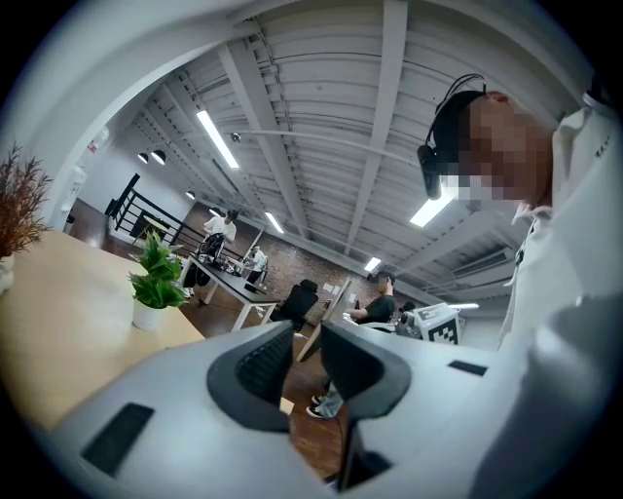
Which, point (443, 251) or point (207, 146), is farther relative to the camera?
point (207, 146)

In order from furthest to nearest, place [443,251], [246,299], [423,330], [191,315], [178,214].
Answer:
[178,214], [443,251], [191,315], [246,299], [423,330]

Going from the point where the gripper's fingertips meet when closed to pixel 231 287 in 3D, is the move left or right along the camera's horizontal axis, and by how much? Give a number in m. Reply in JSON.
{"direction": "left", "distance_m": 0.816}

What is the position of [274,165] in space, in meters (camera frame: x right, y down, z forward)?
(-0.591, -1.396, 2.214)

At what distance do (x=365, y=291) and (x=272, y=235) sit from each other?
378.0 cm

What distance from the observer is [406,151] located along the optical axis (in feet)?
4.427

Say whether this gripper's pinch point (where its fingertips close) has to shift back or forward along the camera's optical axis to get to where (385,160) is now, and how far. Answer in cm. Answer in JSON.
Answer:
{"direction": "forward", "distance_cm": 150.2}

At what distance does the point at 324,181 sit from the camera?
101.98 inches

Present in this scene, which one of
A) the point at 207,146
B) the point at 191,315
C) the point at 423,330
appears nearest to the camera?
the point at 423,330

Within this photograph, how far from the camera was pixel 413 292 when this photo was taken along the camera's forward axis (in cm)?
409.6

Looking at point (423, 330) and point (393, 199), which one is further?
point (393, 199)

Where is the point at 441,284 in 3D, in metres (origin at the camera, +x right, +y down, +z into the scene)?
(3.473, 0.923, 3.060)

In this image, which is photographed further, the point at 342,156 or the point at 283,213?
the point at 283,213

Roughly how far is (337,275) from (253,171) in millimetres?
3881

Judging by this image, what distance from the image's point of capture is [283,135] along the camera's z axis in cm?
196.5

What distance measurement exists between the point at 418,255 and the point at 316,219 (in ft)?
9.200

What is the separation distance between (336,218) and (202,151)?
13.453ft

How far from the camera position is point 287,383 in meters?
1.327

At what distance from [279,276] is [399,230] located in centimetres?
377.0

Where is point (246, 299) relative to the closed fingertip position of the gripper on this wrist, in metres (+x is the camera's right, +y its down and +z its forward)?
(-0.613, 0.433, 1.201)

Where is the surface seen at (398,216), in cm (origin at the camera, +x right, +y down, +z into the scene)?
(162.6, -59.2, 242.0)

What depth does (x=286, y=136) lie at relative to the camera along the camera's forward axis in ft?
6.459

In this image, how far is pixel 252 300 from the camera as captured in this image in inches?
52.74

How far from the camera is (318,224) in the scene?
4.457 metres

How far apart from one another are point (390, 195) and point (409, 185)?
1.195ft

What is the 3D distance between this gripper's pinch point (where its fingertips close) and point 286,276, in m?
4.845

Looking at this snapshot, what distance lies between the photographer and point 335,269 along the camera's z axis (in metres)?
4.725
